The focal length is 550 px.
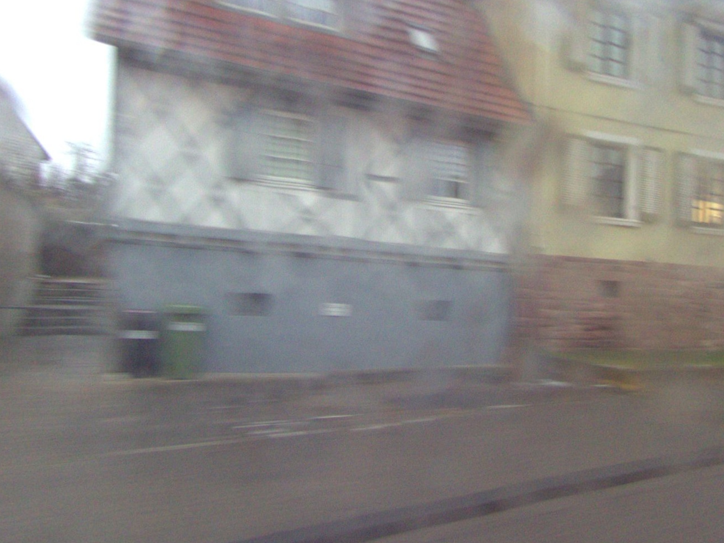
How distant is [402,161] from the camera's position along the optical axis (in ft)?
31.8

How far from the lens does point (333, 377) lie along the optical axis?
888cm

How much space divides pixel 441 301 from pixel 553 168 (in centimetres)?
345

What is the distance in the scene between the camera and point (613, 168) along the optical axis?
12106 millimetres

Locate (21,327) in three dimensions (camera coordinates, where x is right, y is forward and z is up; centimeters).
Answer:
(-714, 1130, -113)

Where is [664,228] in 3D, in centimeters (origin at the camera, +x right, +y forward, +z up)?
(653, 1207, 89)

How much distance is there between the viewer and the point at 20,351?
904 centimetres

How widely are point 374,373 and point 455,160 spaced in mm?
4154

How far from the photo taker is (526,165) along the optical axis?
1078 centimetres

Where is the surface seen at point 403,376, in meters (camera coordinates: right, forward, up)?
(0.71, 9.48, -1.74)

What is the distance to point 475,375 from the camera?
28.6 feet

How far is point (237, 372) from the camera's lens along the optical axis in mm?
8555

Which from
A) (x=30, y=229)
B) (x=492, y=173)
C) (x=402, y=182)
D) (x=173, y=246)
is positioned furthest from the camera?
(x=30, y=229)

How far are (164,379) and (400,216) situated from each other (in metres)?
4.72

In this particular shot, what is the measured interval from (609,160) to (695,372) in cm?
511

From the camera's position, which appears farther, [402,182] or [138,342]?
[402,182]

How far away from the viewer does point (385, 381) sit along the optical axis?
317 inches

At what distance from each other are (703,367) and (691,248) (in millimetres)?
4404

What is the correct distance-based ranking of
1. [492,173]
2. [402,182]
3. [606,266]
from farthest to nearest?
[606,266] → [492,173] → [402,182]

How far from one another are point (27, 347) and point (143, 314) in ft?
10.8

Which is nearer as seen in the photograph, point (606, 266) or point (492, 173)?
point (492, 173)

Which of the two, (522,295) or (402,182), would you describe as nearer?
(402,182)

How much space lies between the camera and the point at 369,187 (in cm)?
956
